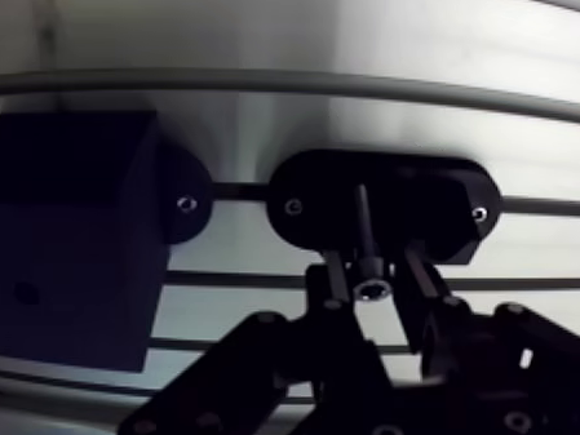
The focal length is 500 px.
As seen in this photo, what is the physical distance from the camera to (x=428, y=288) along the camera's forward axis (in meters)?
0.15

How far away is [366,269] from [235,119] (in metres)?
0.08

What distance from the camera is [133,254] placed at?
0.16m

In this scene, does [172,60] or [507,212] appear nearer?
[172,60]

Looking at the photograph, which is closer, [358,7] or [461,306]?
[461,306]

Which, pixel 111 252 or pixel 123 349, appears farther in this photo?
pixel 123 349

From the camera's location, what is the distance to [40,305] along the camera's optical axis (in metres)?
0.15

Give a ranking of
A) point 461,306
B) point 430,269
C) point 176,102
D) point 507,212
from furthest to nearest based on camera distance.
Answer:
point 507,212 > point 176,102 > point 430,269 > point 461,306

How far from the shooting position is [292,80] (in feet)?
0.62

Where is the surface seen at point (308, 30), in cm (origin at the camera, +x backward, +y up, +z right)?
(-17.4, 6.9, 0.7)

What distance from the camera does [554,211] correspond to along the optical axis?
22.4 centimetres

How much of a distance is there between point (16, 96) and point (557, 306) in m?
0.30

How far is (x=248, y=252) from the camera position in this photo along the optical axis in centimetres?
23.1

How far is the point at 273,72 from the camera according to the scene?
0.19m

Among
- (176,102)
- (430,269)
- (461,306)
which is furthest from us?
(176,102)

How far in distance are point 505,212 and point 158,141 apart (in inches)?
6.36

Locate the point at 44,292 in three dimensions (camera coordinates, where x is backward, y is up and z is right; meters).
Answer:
(-0.149, -0.025, -0.082)

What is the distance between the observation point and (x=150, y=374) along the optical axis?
0.28m

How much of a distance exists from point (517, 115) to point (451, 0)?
5.9 cm

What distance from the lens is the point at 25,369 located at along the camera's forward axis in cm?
28.1

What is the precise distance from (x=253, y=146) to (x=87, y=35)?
8.1 centimetres

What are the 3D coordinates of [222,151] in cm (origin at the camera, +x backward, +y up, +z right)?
(-20.2, 2.7, -2.8)

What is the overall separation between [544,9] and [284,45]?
106 mm
